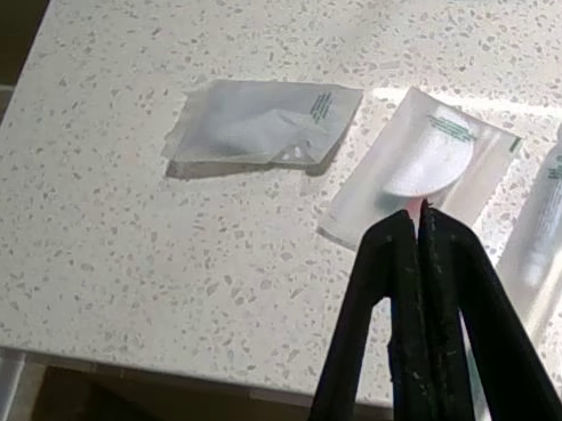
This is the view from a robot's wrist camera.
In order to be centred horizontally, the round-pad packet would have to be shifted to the left.
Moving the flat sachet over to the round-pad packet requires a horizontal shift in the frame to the right.
